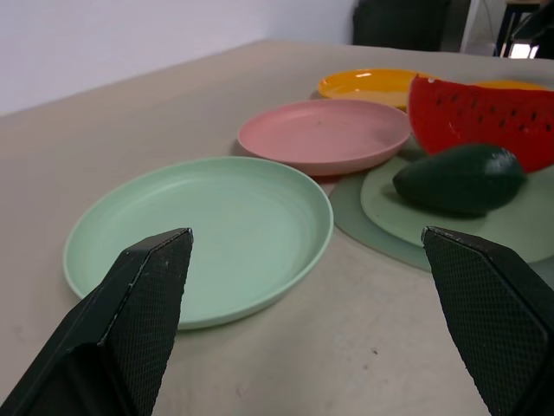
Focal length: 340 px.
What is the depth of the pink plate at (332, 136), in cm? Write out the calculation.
Real size ≈ 17.7 cm
Edge pixels: (239, 141), (409, 133)
Apparent size = √((409 - 239)² + (141 - 133)²) = 170 px
Distance = focal length · real size / apparent size = 340 · 17.7 / 170 = 35.4 cm
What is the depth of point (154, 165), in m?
0.367
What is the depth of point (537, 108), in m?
0.268
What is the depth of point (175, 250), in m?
0.090
